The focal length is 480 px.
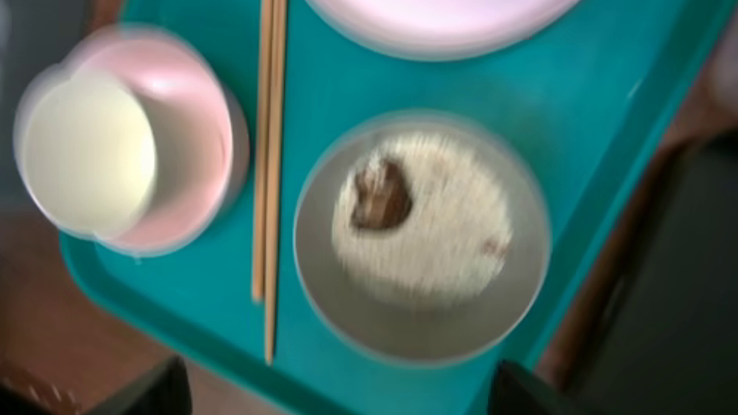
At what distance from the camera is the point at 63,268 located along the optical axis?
323 millimetres

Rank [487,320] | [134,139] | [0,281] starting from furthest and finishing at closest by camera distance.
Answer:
[0,281] > [487,320] > [134,139]

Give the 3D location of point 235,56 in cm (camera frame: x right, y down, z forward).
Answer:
(-8.0, -9.1, 28.1)

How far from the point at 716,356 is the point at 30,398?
1.462 feet

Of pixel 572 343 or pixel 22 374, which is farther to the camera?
pixel 22 374

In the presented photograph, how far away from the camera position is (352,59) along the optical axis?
0.882ft

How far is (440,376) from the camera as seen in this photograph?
27.7 centimetres

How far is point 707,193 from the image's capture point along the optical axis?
24.2cm

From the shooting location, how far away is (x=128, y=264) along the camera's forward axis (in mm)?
310

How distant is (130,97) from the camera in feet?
0.655

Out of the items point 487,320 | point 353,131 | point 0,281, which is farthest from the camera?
point 0,281

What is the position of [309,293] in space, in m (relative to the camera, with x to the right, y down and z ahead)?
(-0.030, 0.043, 0.238)

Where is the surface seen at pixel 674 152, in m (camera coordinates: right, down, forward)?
(0.149, -0.027, 0.242)

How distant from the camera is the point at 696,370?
0.826 ft

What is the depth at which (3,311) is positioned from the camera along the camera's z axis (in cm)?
33.8

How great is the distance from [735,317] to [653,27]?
0.485 ft

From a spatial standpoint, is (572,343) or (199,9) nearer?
(572,343)

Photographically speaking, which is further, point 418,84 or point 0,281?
point 0,281

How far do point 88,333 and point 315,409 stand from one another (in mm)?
175

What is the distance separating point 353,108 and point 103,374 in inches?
10.13

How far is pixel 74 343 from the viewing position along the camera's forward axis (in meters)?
0.329

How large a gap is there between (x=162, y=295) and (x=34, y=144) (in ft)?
0.427

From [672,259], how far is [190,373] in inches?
11.47
